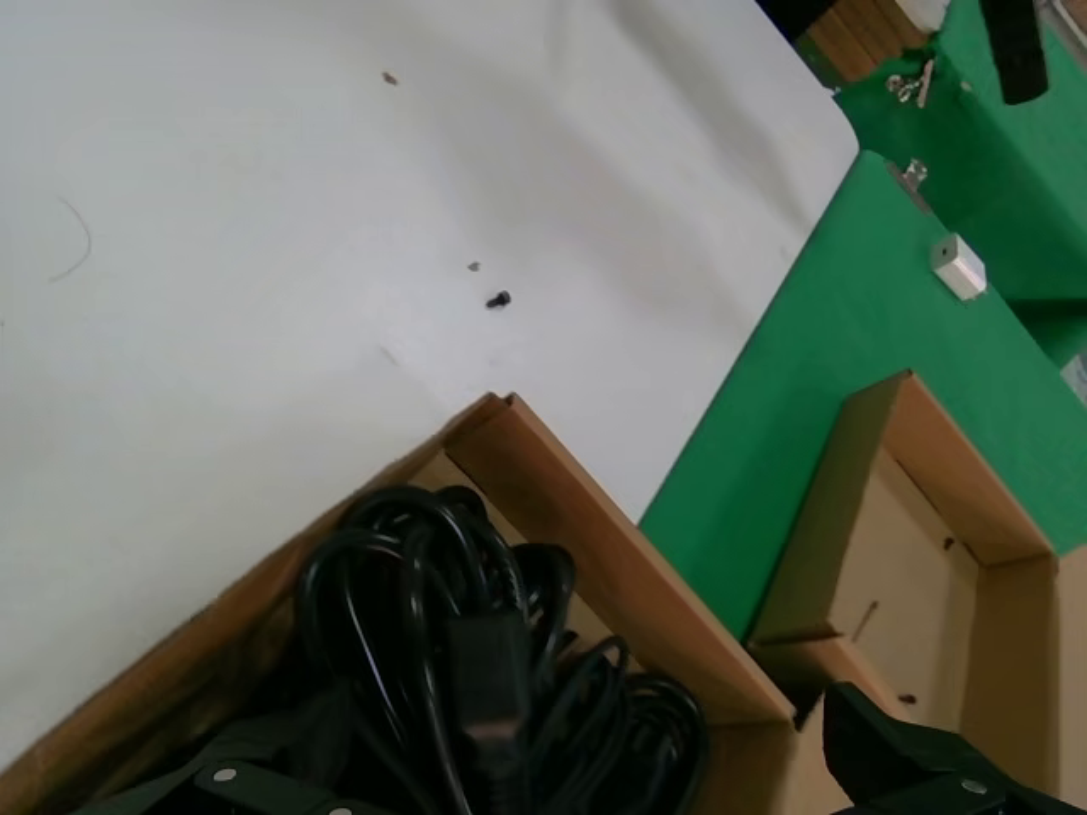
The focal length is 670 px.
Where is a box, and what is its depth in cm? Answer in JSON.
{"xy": [919, 590], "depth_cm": 44.1}
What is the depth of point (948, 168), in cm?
111.4
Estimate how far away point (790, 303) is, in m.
0.51
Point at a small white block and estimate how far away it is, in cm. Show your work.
Position in the image: (957, 264)
Opposite edges: (937, 243), (982, 292)
Apparent size = sqrt((982 - 937)^2 + (292 - 243)^2) = 67 px
Real size: about 6.8 cm
Depth = focal length * real size / apparent size = 670 * 6.8 / 67 = 68.0 cm
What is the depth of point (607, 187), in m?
0.43
